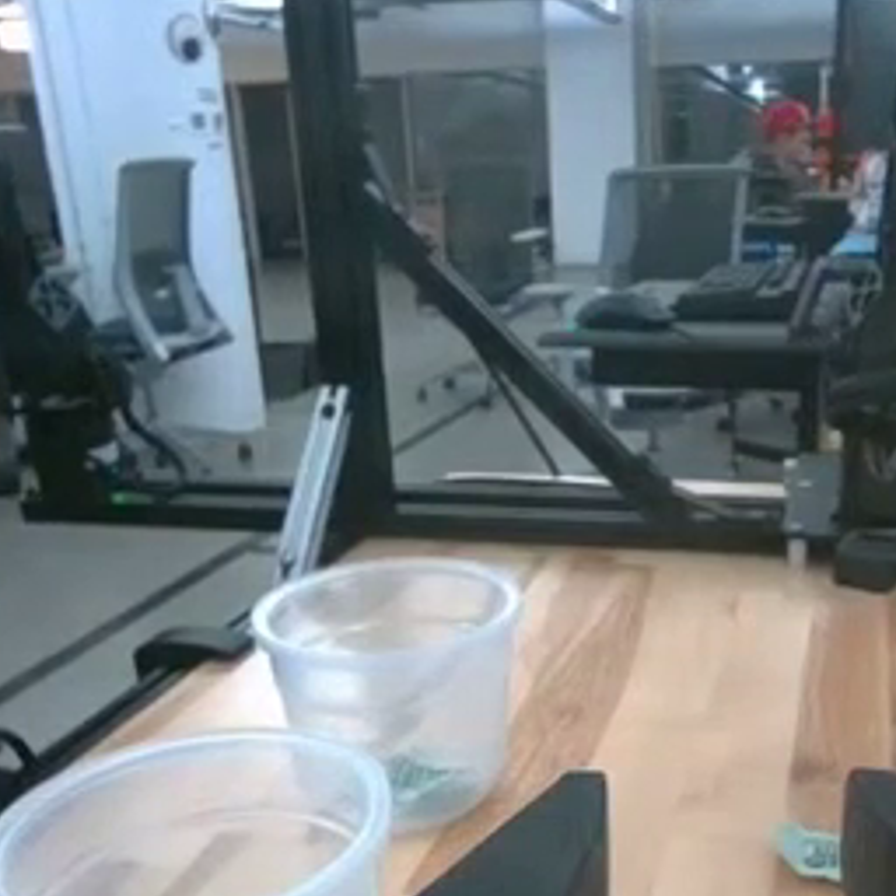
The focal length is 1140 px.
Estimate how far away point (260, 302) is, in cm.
403.0
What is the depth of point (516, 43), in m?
3.921
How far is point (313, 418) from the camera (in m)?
0.764
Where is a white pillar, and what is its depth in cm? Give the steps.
Location: (596, 57)
Endpoints: (547, 131), (638, 131)
Apparent span = 638 - 547 = 91 px
Actual span: about 32.4 cm
Depth = focal length * actual span / apparent span = 1140 * 32.4 / 91 = 405.9 cm
